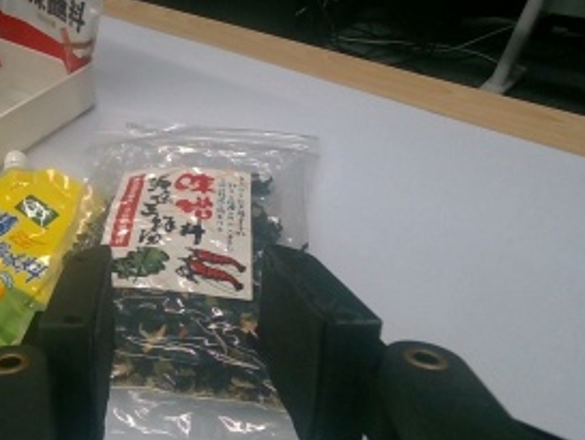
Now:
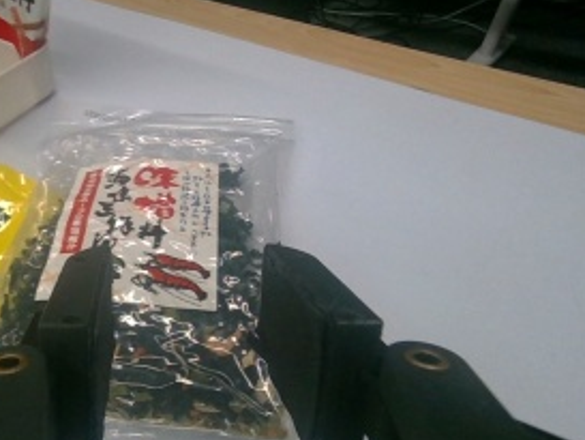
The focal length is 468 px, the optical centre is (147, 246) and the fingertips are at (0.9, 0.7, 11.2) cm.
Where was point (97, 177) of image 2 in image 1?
[140, 181]
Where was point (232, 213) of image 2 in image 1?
[263, 217]
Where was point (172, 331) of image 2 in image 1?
[212, 316]
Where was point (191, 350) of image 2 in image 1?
[231, 333]
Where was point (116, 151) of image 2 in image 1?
[156, 159]
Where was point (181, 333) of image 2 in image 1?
[220, 318]
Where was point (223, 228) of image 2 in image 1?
[256, 229]
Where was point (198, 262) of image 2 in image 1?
[234, 258]
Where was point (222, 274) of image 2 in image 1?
[256, 269]
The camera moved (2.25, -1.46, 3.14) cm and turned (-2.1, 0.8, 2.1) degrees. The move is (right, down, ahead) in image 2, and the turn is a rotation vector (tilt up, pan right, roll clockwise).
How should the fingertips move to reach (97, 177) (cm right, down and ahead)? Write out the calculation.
In image 1: (140, 181)
Lens distortion: small
With the camera's turn undone = (140, 181) rotated by (2.1, -0.8, -2.1) degrees = (131, 164)
Shift in x = 131 - 97 = 34 px
Pixels from centre = 131 - 147 = -16 px
Depth = (focal length * move right - pixels from centre * move ahead) / shift = (468 * 2.25 - (-16) * 3.14) / 34 = (1053 - (-50.24)) / 34 = 1103.24 / 34 = 32.4 cm
Right of the camera = (x - centre x) * depth / focal length = (97 - 147) * 32.4 / 468 = -3.5 cm
Down from the camera = (y - centre y) * depth / focal length = (177 - 246) * 32.4 / 468 = -4.8 cm
Offset = (right, down, depth) - fingertips = (-3.5, -4.8, 32.4) - (0.9, 0.7, 11.2) = (-4.4, -5.5, 21.2) cm
Between the fingers? no
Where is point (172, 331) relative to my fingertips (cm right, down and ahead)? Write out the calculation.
In image 1: (212, 316)
Lens distortion: small
With the camera's turn undone = (212, 316) rotated by (2.1, -0.8, -2.1) degrees = (207, 296)
Shift in x = 207 - 172 = 35 px
Pixels from centre = 207 - 147 = 60 px
Depth = (focal length * move right - pixels from centre * move ahead) / shift = (468 * 2.25 - 60 * 3.14) / 35 = (1053 - 188.4) / 35 = 864.6 / 35 = 24.7 cm
Right of the camera = (x - centre x) * depth / focal length = (172 - 147) * 24.7 / 468 = 1.3 cm
Down from the camera = (y - centre y) * depth / focal length = (331 - 246) * 24.7 / 468 = 4.5 cm
Offset = (right, down, depth) - fingertips = (1.3, 4.5, 24.7) - (0.9, 0.7, 11.2) = (0.4, 3.8, 13.5) cm
Between the fingers? no
